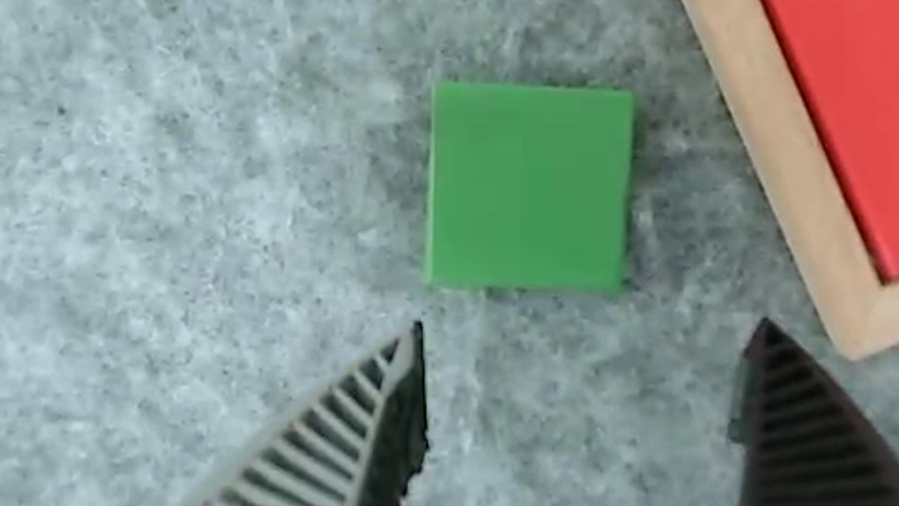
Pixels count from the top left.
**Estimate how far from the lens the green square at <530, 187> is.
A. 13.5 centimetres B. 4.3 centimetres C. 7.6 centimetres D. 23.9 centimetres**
A

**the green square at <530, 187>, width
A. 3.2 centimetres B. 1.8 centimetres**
A

